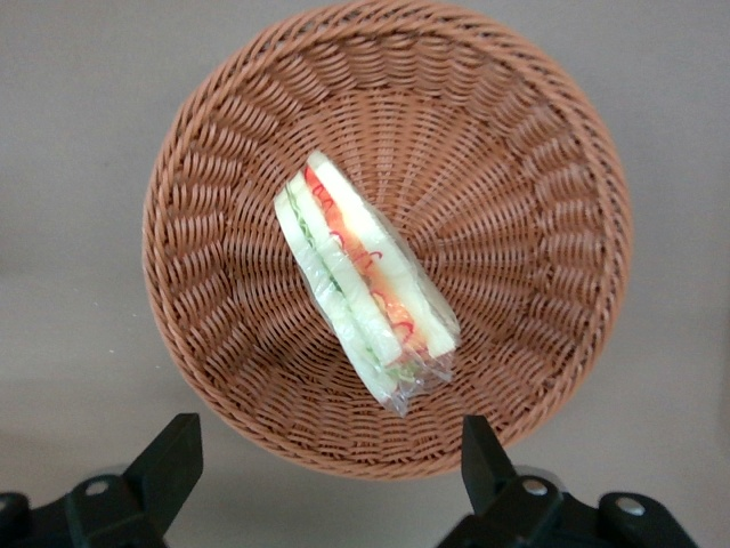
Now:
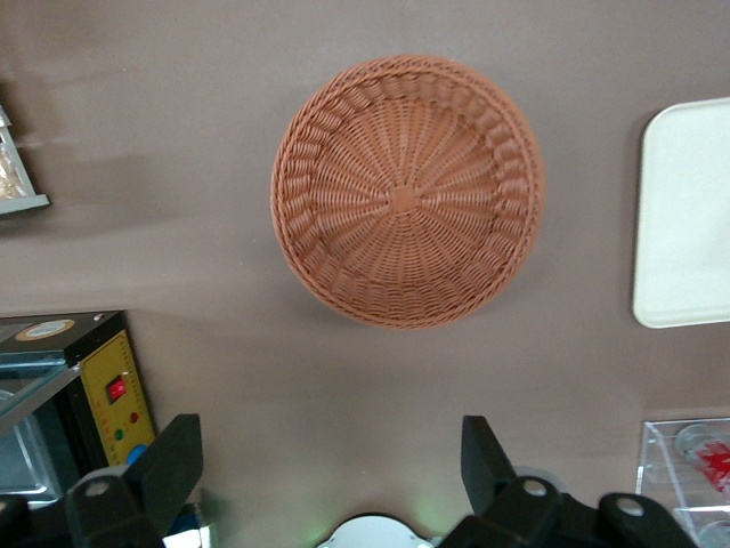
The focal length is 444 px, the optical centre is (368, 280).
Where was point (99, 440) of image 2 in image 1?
out of view
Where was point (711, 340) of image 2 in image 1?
out of view
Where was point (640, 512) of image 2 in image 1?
on the gripper
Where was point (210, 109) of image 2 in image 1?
[55, 93]
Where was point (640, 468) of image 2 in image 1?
out of view
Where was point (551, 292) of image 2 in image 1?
[614, 410]
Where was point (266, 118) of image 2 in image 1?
[152, 113]
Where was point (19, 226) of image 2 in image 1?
out of view
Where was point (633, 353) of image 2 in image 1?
out of view
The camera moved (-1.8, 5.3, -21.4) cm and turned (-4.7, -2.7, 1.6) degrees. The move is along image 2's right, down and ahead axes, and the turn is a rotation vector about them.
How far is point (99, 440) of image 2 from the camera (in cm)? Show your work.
Match in image 1: out of view, so can't triangulate
Depth by eye ≈ 52.5 cm
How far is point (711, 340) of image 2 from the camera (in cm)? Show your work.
Match in image 1: out of view, so can't triangulate
Depth by eye ≈ 57.2 cm
